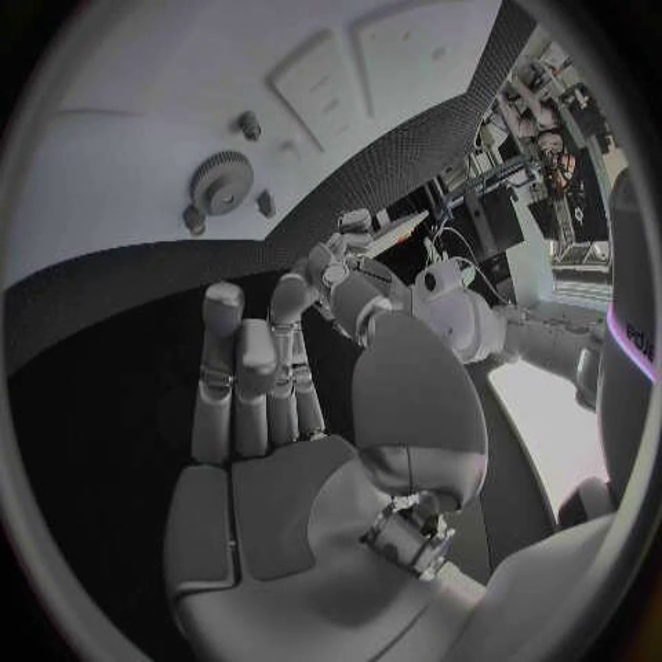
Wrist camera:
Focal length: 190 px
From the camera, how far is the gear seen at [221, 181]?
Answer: Around 12.1 centimeters
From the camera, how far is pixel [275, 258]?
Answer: Around 45.3 centimeters
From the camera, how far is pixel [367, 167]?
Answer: Around 27.1 centimeters
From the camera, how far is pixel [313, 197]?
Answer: Around 28.4 centimeters
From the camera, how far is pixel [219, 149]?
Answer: Around 10.6 centimeters
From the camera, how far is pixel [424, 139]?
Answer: Around 23.8 centimeters
